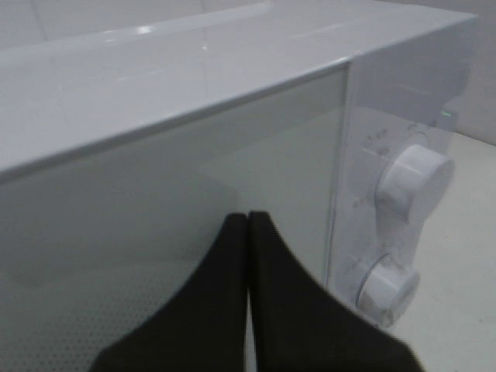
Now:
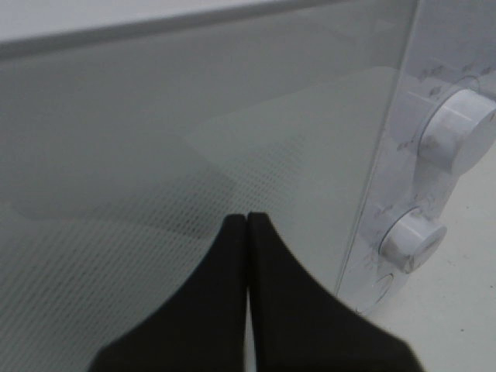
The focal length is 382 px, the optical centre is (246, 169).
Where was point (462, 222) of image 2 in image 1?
[446, 256]
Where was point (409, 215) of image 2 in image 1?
[381, 264]
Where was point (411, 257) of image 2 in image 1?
[388, 311]
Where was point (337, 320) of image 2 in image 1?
on the gripper
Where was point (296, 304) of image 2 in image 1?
on the gripper
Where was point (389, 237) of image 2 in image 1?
[364, 291]
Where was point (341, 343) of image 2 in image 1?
on the gripper
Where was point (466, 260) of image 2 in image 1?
[454, 296]
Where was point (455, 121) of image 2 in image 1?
[405, 175]
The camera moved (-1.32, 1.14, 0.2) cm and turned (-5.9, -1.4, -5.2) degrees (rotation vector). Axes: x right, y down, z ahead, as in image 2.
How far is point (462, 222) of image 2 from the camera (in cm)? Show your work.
Match in image 1: (446, 256)
Lens distortion: small
Without the rotation = (446, 256) rotated by (5.9, 1.4, 5.2) degrees = (447, 234)
Disparity in x = 447 − 462 = -15 px
Pixels from centre = 447 − 246 = 201 px
Depth = (focal length × move right − pixels from centre × move ahead) / disparity = (382 × (-1.32) − 201 × 0.2) / (-15) = (-504.24 − 40.2) / (-15) = -544.44 / (-15) = 36.3 cm
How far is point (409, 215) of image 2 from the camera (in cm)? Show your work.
Match in image 1: (381, 264)
Lens distortion: small
Without the rotation = (381, 264) rotated by (5.9, 1.4, 5.2) degrees = (381, 236)
Disparity in x = 381 − 409 = -28 px
Pixels from centre = 381 − 246 = 135 px
Depth = (focal length × move right − pixels from centre × move ahead) / disparity = (382 × (-1.32) − 135 × 0.2) / (-28) = (-504.24 − 27) / (-28) = -531.24 / (-28) = 19.0 cm
